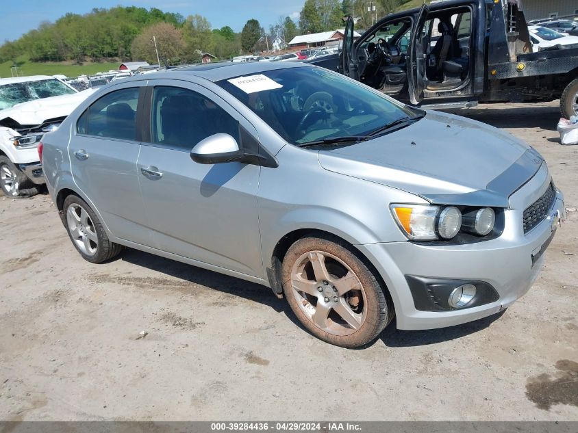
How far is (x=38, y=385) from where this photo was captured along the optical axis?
3142 millimetres

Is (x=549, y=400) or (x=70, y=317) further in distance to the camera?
(x=70, y=317)

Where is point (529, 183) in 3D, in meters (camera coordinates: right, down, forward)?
(1.42, -0.19, 2.91)

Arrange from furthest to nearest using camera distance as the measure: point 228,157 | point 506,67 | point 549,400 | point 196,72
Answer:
1. point 506,67
2. point 196,72
3. point 228,157
4. point 549,400

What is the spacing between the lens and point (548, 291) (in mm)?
3518

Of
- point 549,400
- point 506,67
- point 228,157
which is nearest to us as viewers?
point 549,400

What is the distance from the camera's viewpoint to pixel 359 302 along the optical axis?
2.99 metres

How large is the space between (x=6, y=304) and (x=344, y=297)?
3.15m

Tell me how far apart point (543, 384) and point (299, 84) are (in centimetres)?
255

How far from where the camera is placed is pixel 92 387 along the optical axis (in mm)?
3054

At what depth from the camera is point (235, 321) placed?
3.59 m

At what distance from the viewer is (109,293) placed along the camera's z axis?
14.1 feet

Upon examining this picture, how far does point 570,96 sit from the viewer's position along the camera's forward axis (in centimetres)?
788

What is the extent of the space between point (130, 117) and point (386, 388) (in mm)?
2852

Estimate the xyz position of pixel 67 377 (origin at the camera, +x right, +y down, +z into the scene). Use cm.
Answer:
(-143, 104, 319)

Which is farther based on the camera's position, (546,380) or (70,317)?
(70,317)

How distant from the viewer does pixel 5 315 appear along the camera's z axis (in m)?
4.13

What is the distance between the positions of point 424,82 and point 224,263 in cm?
630

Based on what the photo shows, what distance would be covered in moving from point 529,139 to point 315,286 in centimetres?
662

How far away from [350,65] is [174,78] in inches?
231

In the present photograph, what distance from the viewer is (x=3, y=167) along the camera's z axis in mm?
8199

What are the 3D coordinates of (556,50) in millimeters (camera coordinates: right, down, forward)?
(4182, -2592, 7720)
